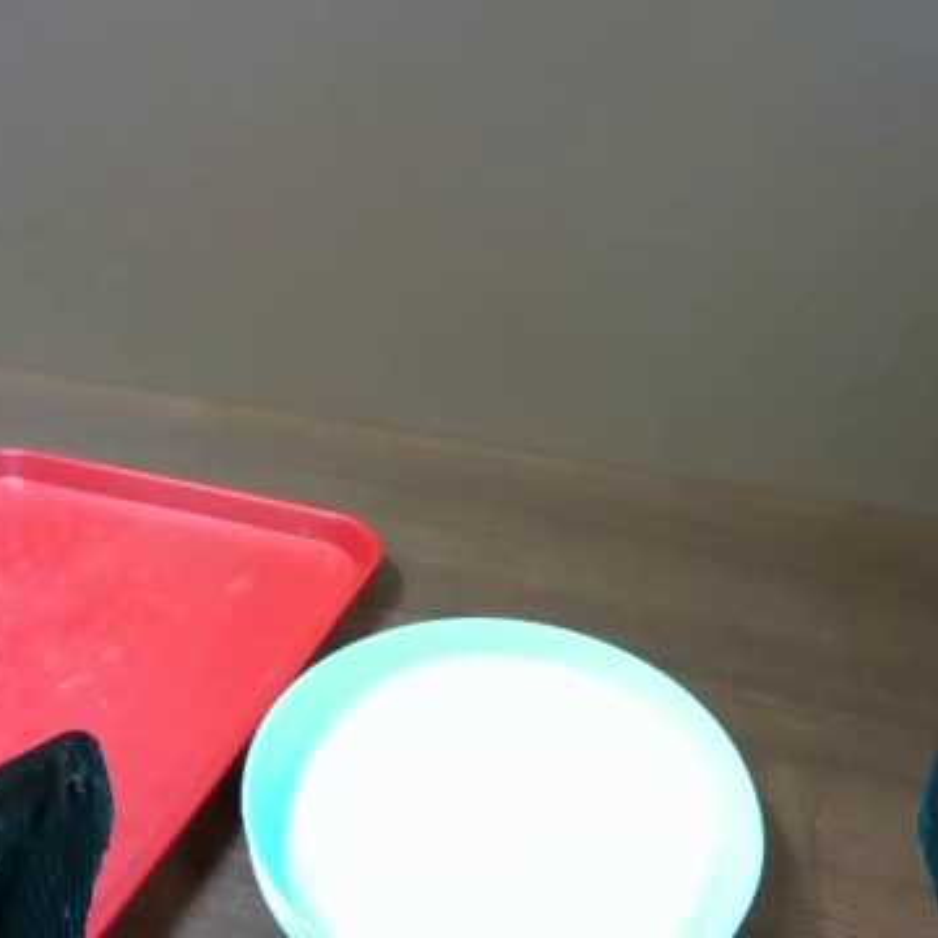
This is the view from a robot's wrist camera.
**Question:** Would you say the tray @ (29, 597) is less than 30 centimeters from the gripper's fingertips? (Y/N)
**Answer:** N

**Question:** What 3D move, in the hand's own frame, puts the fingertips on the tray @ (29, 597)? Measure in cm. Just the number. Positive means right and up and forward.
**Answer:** -24.4, -16.2, 28.0

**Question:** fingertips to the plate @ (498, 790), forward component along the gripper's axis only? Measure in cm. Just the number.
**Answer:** 17.3

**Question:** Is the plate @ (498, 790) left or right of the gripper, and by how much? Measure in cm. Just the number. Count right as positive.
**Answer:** -0.8

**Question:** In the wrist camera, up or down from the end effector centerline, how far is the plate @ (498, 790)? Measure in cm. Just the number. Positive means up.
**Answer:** -17.9

